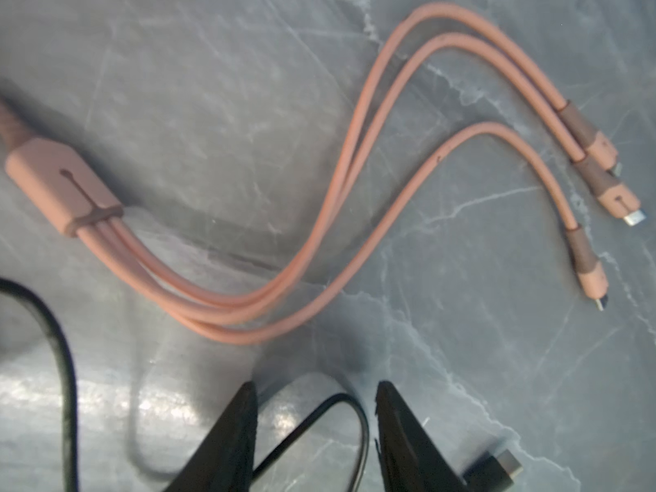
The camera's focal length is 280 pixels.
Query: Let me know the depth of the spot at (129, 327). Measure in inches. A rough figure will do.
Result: 3 in
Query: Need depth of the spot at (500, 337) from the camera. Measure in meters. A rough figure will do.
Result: 0.12 m
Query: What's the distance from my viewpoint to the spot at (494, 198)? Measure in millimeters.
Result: 109 mm
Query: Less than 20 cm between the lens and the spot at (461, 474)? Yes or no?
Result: Yes
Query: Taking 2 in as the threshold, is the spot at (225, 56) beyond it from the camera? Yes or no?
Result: Yes
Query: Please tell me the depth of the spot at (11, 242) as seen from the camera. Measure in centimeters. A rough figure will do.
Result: 7 cm
